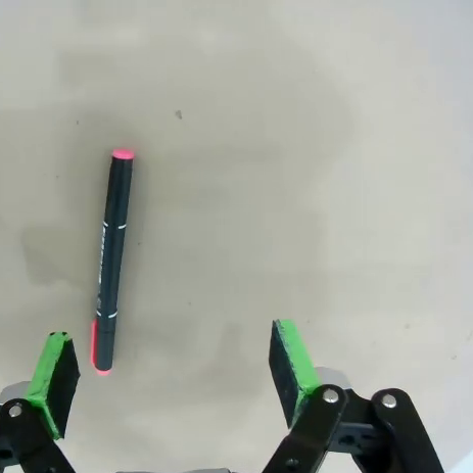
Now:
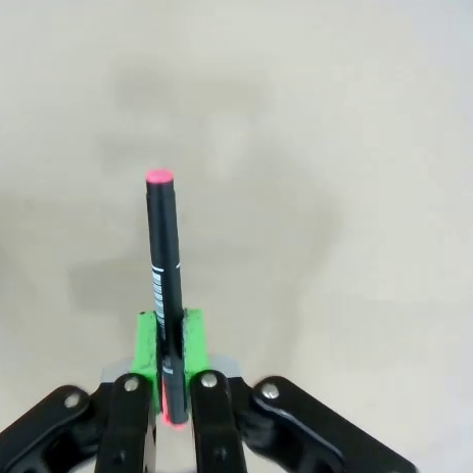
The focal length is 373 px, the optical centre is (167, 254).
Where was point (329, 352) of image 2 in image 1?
[360, 274]
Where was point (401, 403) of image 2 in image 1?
[433, 328]
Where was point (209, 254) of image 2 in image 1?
[217, 161]
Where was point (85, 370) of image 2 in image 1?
[77, 311]
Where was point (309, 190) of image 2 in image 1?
[337, 78]
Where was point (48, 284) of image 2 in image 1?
[21, 216]
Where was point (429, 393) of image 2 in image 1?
[461, 318]
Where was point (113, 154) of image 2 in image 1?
[84, 44]
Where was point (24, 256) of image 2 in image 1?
out of view
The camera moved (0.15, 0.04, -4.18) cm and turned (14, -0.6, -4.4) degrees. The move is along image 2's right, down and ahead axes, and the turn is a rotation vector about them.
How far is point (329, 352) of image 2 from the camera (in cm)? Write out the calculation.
Match in image 1: (360, 274)
Lens distortion: too large to triangulate
Estimated depth ≈ 21.6 cm
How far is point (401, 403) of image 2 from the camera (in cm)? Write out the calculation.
Match in image 1: (433, 328)
Lens distortion: too large to triangulate
Estimated depth ≈ 22.5 cm
